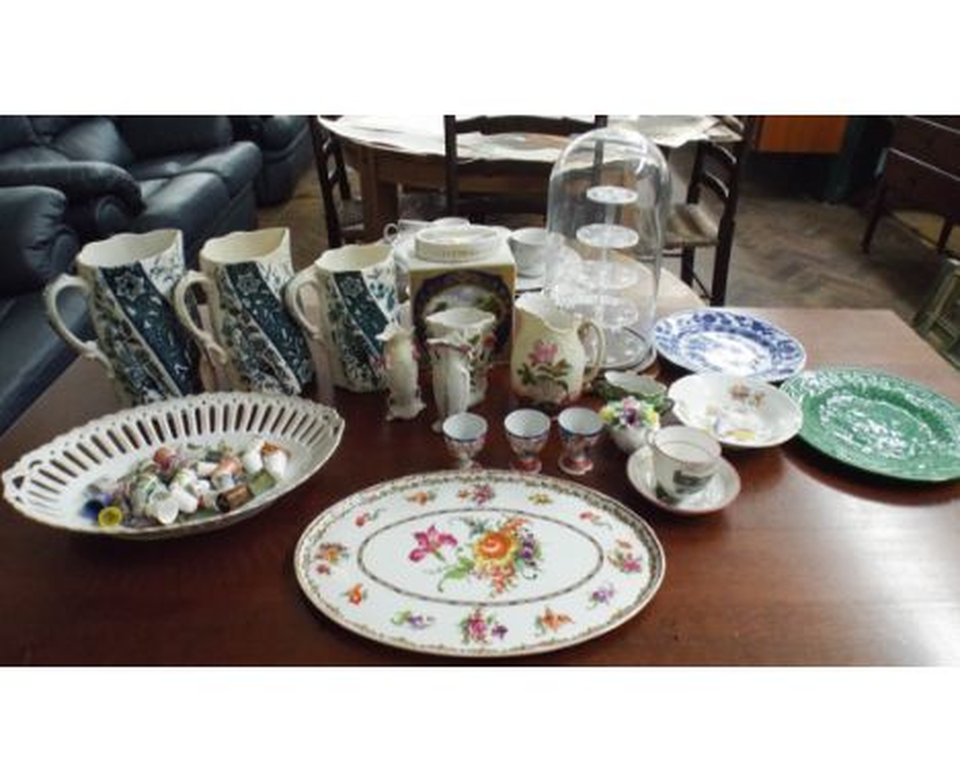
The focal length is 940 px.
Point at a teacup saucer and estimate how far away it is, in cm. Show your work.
Location: (692, 503)
Edge pixels: (628, 477), (737, 495)
Size in the image = sqrt((737 - 628)**2 + (495 - 477)**2) = 110 px
Actual size ~ 13.0 cm
Distance from the camera = focal length * actual size / size in the image = 940 * 13.0 / 110 = 111.1 cm
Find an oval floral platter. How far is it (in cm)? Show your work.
Location: (478, 565)
Edge pixels: (294, 561), (663, 565)
Size in the image = sqrt((663 - 294)**2 + (565 - 561)**2) = 369 px
Actual size ~ 40.1 cm
Distance from the camera = focal length * actual size / size in the image = 940 * 40.1 / 369 = 102.2 cm
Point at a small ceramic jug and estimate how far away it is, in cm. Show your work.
Location: (134, 315)
Edge pixels: (109, 239), (163, 399)
Size in the image = sqrt((163 - 109)**2 + (399 - 239)**2) = 169 px
Actual size ~ 21.0 cm
Distance from the camera = focal length * actual size / size in the image = 940 * 21.0 / 169 = 116.8 cm
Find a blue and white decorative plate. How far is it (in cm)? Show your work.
Location: (729, 345)
Edge pixels: (655, 331), (805, 358)
Size in the image = sqrt((805 - 655)**2 + (358 - 331)**2) = 152 px
Actual size ~ 22.3 cm
Distance from the camera = focal length * actual size / size in the image = 940 * 22.3 / 152 = 137.9 cm
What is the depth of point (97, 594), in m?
1.00
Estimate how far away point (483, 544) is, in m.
1.04
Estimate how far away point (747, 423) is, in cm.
121.3
